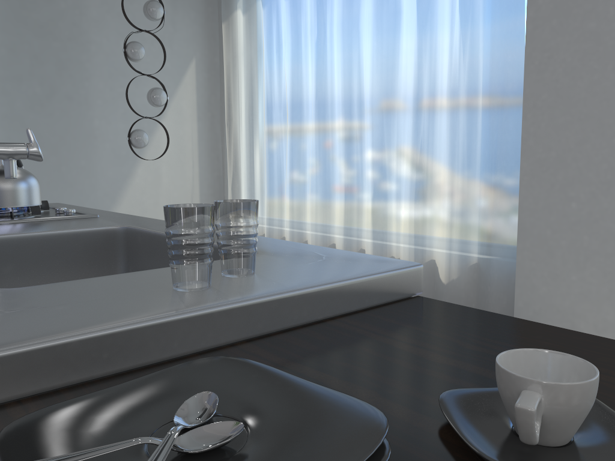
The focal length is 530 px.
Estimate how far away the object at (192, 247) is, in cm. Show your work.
Edge pixels: (188, 203), (191, 291)
Real size ≈ 12.5 cm
Size in pixels = √((191 - 188)² + (291 - 203)²) = 88 px
Depth = focal length × real size / size in pixels = 530 × 12.5 / 88 = 75.3 cm
